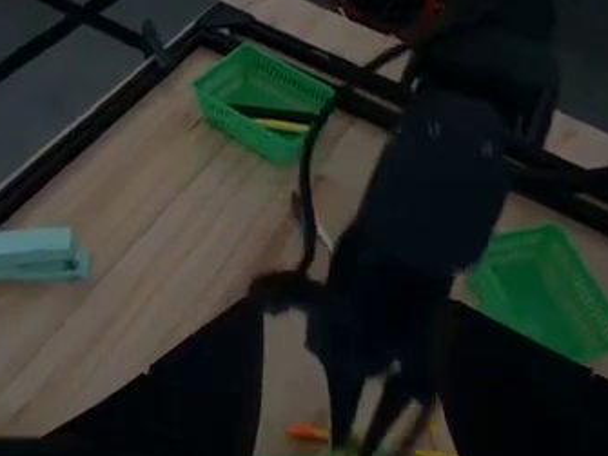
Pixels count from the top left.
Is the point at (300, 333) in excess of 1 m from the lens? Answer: no
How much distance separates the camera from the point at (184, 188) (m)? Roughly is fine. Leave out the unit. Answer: 0.68
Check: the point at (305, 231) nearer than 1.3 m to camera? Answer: yes
